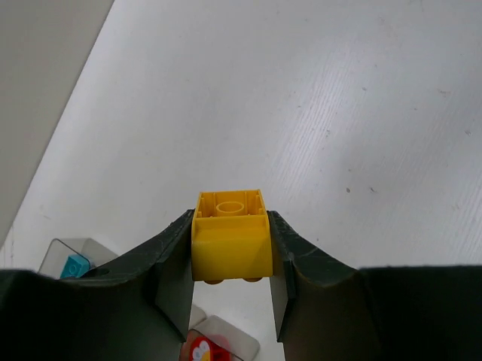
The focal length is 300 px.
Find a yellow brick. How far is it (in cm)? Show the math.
Location: (231, 244)
Edges: (191, 237), (269, 234)
Size in pixels = sqrt((269 - 191)^2 + (237 - 234)^2) = 78 px
Real size ≈ 3.0 cm
Distance from the camera = focal length * real size / size in pixels = 300 * 3.0 / 78 = 11.5 cm
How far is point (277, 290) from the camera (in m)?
0.095
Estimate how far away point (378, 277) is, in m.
0.033
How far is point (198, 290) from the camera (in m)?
0.396
